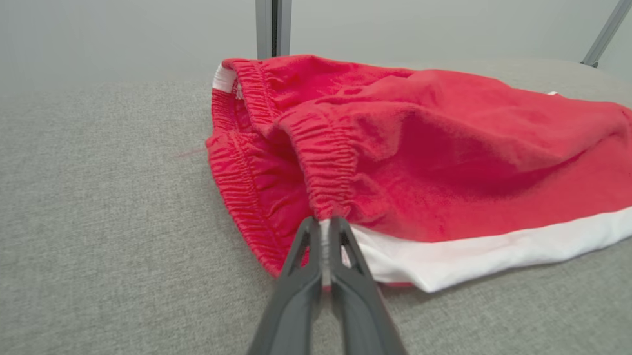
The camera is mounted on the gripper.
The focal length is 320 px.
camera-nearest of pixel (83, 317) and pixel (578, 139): pixel (83, 317)
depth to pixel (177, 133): 216 millimeters
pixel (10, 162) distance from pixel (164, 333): 153 millimeters
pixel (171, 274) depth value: 132 millimeters
